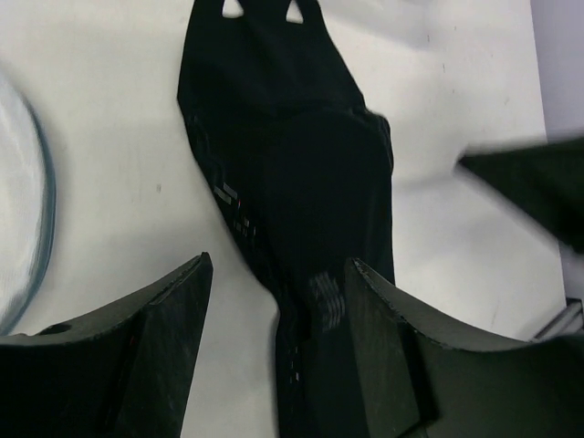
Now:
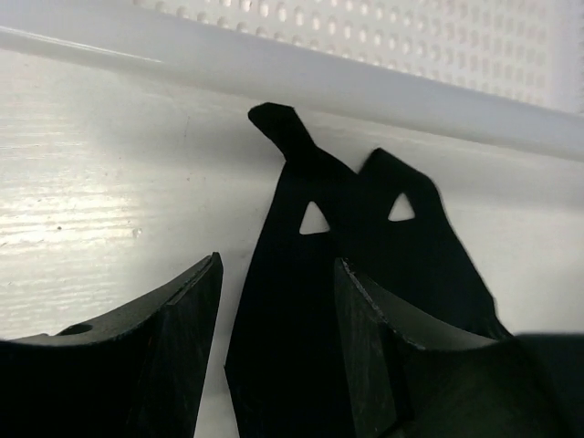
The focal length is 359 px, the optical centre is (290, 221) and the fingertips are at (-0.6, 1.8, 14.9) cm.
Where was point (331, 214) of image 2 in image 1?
[244, 3]
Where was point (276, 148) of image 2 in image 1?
out of view
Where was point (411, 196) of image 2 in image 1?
[299, 2]
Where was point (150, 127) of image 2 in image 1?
out of view
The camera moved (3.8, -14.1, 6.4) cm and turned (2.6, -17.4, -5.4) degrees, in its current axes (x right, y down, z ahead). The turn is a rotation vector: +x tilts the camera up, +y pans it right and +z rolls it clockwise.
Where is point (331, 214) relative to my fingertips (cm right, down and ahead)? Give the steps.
Match in image 1: (244, 3)
Lens distortion: small
With the camera's turn undone = (244, 3) rotated by (-2.6, 17.4, 5.4) degrees = (374, 23)
Parallax in y = 23 - 214 = -191 px
Pixels from centre = 23 - 221 = -198 px
Depth = (focal length * move down - pixels from centre * move ahead) / parallax = (359 * (-14.1) - (-198) * 6.4) / (-191) = (-5061.9 - (-1267.2)) / (-191) = -3794.7 / (-191) = 19.9 cm
Right of the camera = (x - centre x) * depth / focal length = (331 - 290) * 19.9 / 359 = 2.3 cm
Down from the camera = (y - centre y) * depth / focal length = (214 - 221) * 19.9 / 359 = -0.4 cm
Offset = (right, down, depth) - fingertips = (2.3, -0.4, 19.9) - (-0.6, 1.8, 14.9) = (2.9, -2.2, 5.0) cm
Is that point where the fingertips would close? no
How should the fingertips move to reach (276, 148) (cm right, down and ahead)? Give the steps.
Match in image 1: out of view, so can't triangulate
Estimated depth ~ 18.7 cm
Right of the camera = (x - centre x) * depth / focal length = (276 - 290) * 18.7 / 359 = -0.7 cm
Down from the camera = (y - centre y) * depth / focal length = (148 - 221) * 18.7 / 359 = -3.8 cm
Offset = (right, down, depth) - fingertips = (-0.7, -3.8, 18.7) - (-0.6, 1.8, 14.9) = (-0.1, -5.6, 3.8) cm
Is that point where the fingertips would close? no
